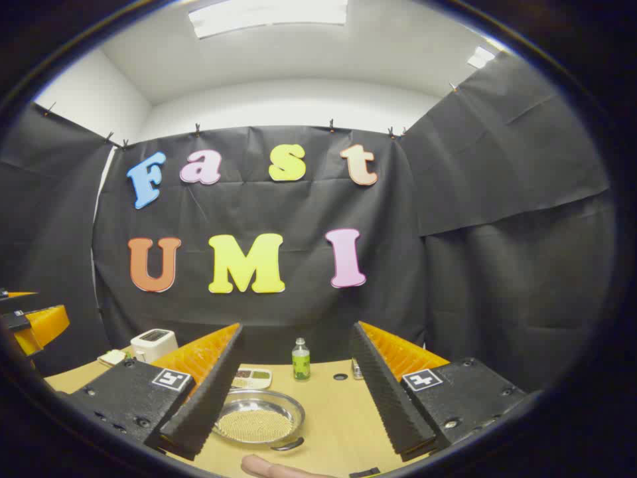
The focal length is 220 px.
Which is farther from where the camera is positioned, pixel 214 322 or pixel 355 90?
pixel 355 90

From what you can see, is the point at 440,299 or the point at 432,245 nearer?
the point at 440,299

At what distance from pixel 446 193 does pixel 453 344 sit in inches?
30.23

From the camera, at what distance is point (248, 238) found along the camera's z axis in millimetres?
974

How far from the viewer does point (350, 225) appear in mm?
1036

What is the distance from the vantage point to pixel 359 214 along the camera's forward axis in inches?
41.25

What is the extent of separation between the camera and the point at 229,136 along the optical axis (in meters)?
1.03

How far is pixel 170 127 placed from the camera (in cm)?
137.3

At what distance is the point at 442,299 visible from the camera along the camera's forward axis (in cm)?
83.4

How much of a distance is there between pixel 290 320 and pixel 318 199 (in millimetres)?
672

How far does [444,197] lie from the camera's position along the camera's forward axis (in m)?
0.85

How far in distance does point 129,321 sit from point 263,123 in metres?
1.51

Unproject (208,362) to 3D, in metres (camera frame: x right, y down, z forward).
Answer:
(-0.059, 0.078, 0.088)

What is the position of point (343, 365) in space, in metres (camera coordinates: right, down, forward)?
(0.120, 0.598, 0.752)

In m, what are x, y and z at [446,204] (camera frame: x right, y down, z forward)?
(0.589, -0.182, 0.845)

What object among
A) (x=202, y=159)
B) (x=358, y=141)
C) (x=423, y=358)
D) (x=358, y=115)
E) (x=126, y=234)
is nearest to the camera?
(x=423, y=358)

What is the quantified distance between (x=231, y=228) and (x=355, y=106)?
179.1 cm

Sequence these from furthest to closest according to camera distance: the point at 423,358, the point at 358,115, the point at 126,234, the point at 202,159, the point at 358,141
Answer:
the point at 358,115 → the point at 358,141 → the point at 202,159 → the point at 126,234 → the point at 423,358

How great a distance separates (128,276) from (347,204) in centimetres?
120.4

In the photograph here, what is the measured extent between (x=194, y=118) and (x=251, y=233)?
153.0 cm

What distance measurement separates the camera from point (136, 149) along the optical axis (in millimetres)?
877

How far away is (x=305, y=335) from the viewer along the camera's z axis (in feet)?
3.01

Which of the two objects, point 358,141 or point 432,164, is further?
point 358,141
